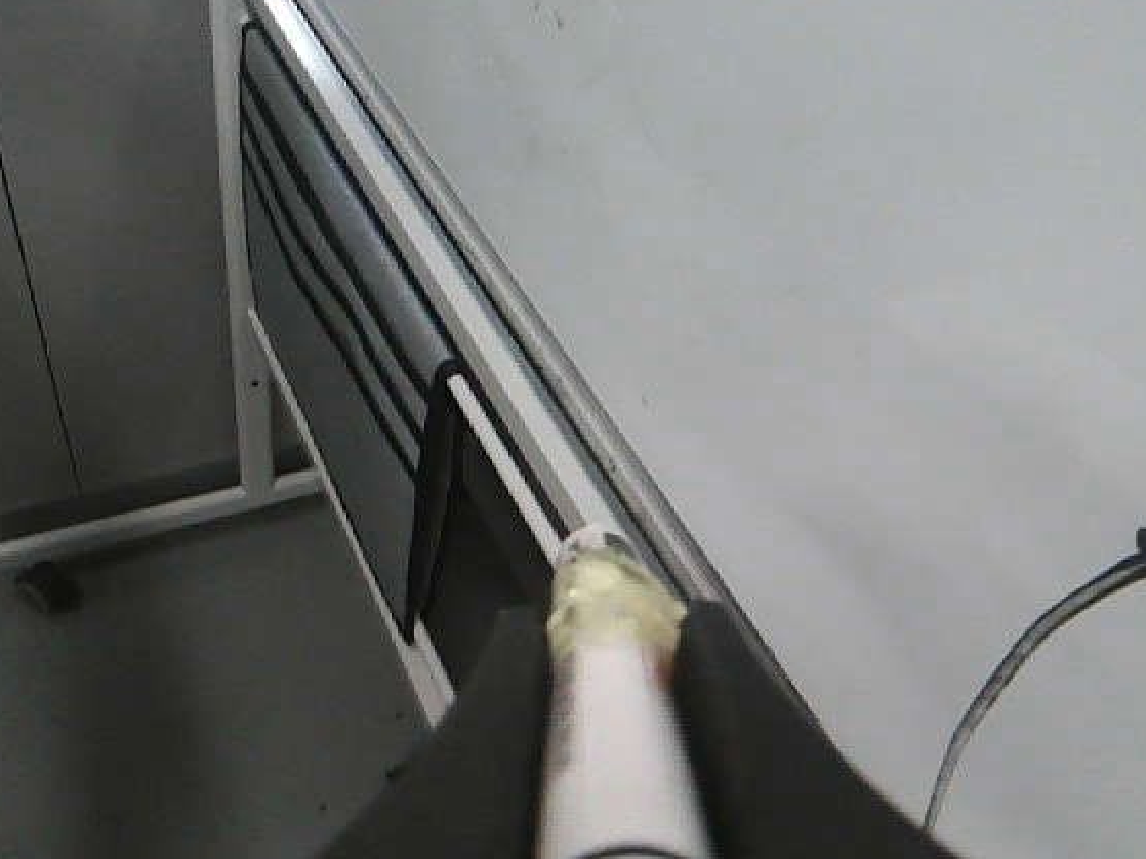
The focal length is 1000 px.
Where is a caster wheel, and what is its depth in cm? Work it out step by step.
Location: (46, 585)
Edges: (35, 564), (59, 612)
Size in the image = √((59 - 35)² + (612 - 564)²) = 54 px
Physical size ≈ 6.1 cm
Depth = focal length · physical size / size in the image = 1000 · 6.1 / 54 = 113.0 cm
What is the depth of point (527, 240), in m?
0.432
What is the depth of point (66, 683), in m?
1.126
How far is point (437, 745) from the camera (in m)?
0.083
